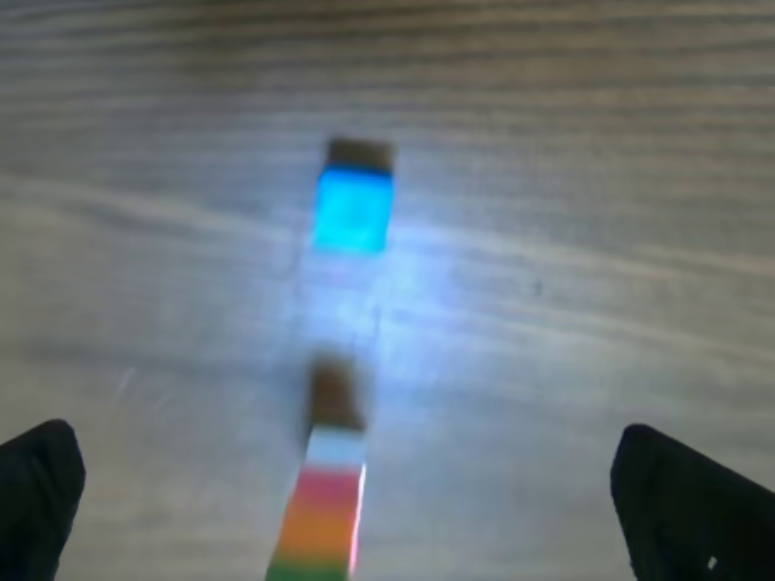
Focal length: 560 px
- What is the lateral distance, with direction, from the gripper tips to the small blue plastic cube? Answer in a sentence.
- The left/right displacement of the small blue plastic cube relative to the tool tip is 0.2 cm right.
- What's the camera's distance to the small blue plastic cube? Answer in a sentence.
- Along the camera's viewing axis, the small blue plastic cube is 20.5 cm out.
